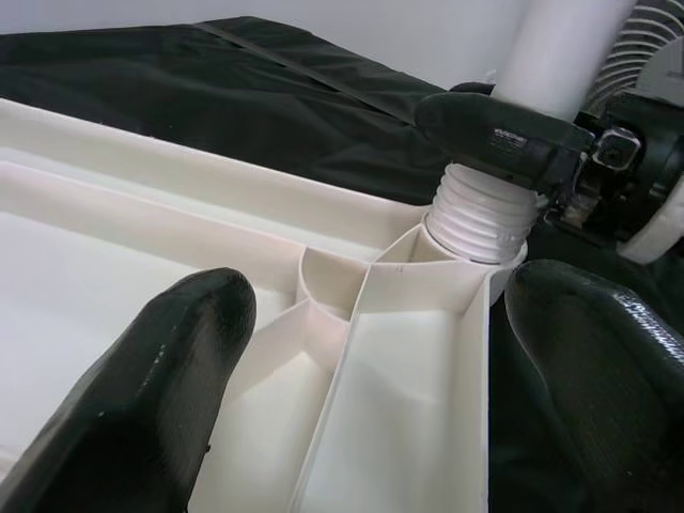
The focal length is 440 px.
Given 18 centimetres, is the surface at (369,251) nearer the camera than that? no
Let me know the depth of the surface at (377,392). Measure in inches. 6.8 inches
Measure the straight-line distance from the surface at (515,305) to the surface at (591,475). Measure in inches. 1.4 inches
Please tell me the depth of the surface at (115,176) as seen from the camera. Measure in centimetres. 23.4 centimetres
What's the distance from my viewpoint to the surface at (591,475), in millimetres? 73 millimetres
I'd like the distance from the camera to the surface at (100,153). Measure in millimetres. 234 millimetres
